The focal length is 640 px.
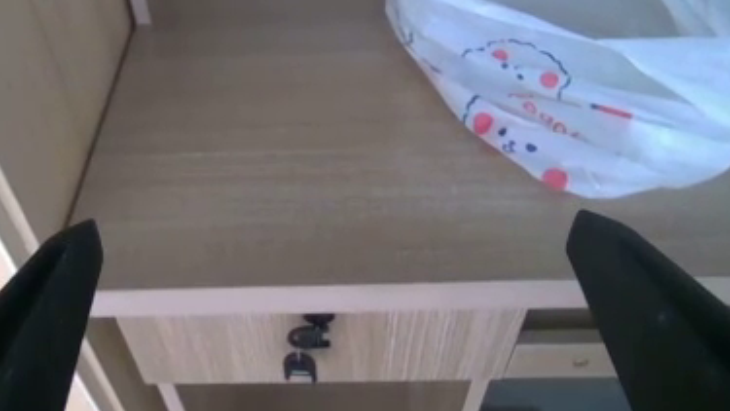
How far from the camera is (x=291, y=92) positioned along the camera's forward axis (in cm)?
54.2

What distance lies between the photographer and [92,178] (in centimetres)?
46.1

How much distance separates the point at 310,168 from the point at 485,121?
0.131 m

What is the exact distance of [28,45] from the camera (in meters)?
0.384

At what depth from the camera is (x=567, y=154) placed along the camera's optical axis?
1.493ft

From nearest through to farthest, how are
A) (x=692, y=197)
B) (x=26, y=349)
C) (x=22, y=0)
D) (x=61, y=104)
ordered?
(x=26, y=349) → (x=22, y=0) → (x=61, y=104) → (x=692, y=197)

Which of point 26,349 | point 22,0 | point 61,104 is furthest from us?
point 61,104

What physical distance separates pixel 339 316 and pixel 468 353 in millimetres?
112

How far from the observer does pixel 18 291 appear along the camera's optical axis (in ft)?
0.321

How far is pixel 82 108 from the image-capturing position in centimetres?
47.2

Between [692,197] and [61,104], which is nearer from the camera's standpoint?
[61,104]

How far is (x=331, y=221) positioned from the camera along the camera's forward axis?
443mm

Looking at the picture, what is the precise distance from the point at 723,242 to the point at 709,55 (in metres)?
0.126

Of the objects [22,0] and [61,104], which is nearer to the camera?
[22,0]

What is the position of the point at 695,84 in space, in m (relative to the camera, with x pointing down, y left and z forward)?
(-0.068, -0.190, 0.409)

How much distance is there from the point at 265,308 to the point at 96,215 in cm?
14.3

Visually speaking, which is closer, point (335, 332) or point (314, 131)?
point (335, 332)

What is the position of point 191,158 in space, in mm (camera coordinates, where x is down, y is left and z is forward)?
(-35, 133, 480)

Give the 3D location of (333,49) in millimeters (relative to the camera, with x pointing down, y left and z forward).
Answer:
(-138, 30, 586)

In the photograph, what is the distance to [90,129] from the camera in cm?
48.3

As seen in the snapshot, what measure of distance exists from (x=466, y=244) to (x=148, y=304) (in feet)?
0.697

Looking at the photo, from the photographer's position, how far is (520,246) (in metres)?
0.436

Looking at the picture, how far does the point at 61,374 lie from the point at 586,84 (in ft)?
1.300
